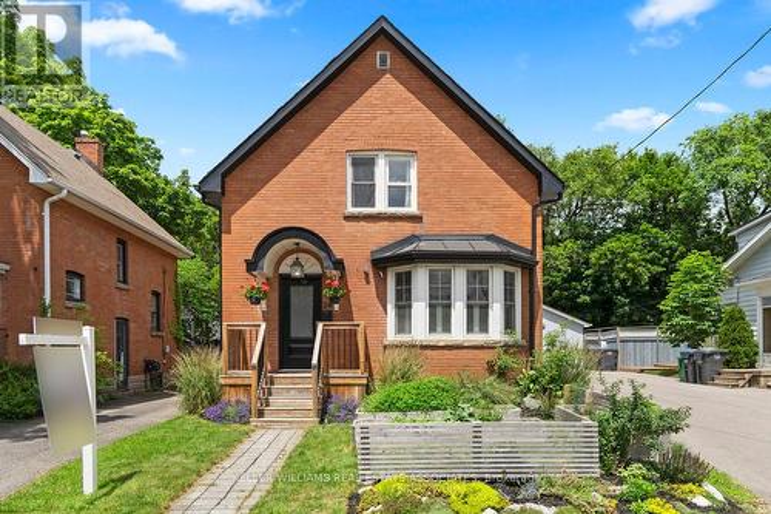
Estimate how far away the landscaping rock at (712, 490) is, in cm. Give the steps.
Edge pixels: (702, 482), (725, 502)
True size ≈ 36.6 cm
Size in the image = √((725 − 702)² + (502 − 482)²) = 30 px
Focal length ≈ 700 px
Distance = focal length × true size ÷ size in the image = 700 × 36.6 ÷ 30 = 854.0 cm
